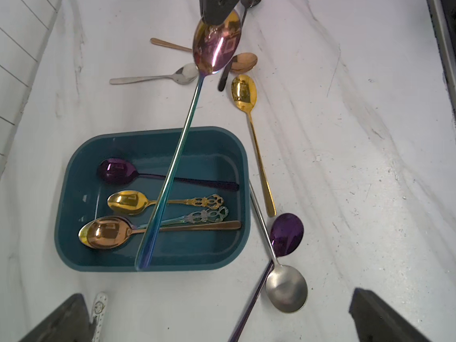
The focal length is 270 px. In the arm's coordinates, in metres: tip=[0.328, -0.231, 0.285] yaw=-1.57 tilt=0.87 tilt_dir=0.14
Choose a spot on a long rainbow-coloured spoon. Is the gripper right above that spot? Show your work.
Long rainbow-coloured spoon: pixel (216, 42)
Where the gripper would land: (249, 277)
Offset right in the image ≈ -0.006 m
Offset up in the image ≈ 0.149 m
Image right, in the arm's axes = (cos(yaw), sin(yaw)) = (cos(-1.57), sin(-1.57)) = (0.001, -1.000)
Image up, in the arm's axes = (-sin(yaw), cos(yaw)) = (1.000, 0.001)
Move = offset right · image right + offset up · image up = -0.006 · (0.001, -1.000) + 0.149 · (1.000, 0.001) = (0.149, 0.006) m
Target = tip + move = (0.328, -0.231) + (0.149, 0.006) = (0.477, -0.225) m
Distance to move = √(0.149² + 0.006²) = 0.149 m
Lined up (within 0.02 m)? 0.149 ≥ 0.02, so no
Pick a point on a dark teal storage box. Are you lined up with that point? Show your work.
Dark teal storage box: pixel (67, 208)
Where the gripper would land: (249, 277)
Offset right in the image ≈ -0.227 m
Offset up in the image ≈ 0.076 m
Image right, in the arm's axes = (cos(yaw), sin(yaw)) = (cos(-1.57), sin(-1.57)) = (0.001, -1.000)
Image up, in the arm's axes = (-sin(yaw), cos(yaw)) = (1.000, 0.001)
Move = offset right · image right + offset up · image up = -0.227 · (0.001, -1.000) + 0.076 · (1.000, 0.001) = (0.076, 0.227) m
Target = tip + move = (0.328, -0.231) + (0.076, 0.227) = (0.404, -0.004) m
Distance to move = √(0.076² + 0.227²) = 0.239 m
Lined up (within 0.02 m)? 0.239 ≥ 0.02, so no
